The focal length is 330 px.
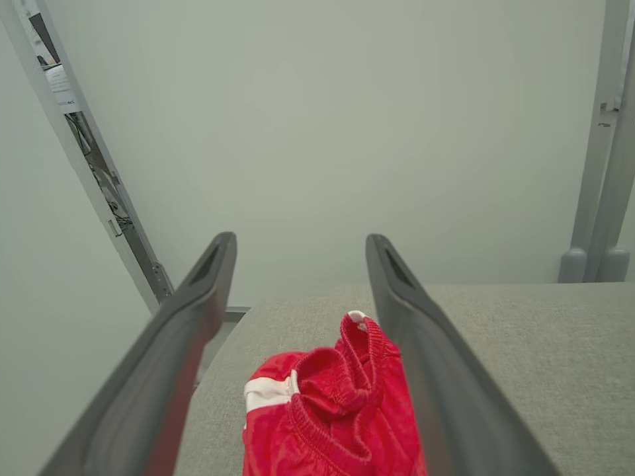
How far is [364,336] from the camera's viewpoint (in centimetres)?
29.7

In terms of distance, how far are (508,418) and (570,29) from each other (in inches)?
24.86

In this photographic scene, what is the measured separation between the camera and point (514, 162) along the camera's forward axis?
583mm

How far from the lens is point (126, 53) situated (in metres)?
0.620

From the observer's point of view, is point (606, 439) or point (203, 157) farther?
point (203, 157)

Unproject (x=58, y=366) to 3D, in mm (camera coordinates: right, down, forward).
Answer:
(-432, 217, 495)

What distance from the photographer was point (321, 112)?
1.990 feet

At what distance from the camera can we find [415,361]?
7.3 cm

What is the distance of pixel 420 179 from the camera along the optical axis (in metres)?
0.634

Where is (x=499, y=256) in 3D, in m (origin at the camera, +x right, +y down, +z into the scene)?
(0.364, 0.036, 0.680)

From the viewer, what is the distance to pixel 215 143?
68.6cm

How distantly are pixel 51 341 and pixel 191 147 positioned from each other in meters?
0.463

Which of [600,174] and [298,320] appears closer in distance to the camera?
[298,320]

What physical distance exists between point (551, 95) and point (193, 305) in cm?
64.5

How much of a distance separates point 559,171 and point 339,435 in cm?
58.3

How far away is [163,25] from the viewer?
57.7 cm

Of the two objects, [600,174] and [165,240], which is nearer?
[600,174]

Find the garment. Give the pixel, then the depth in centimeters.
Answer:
(327, 410), 24.4 centimeters
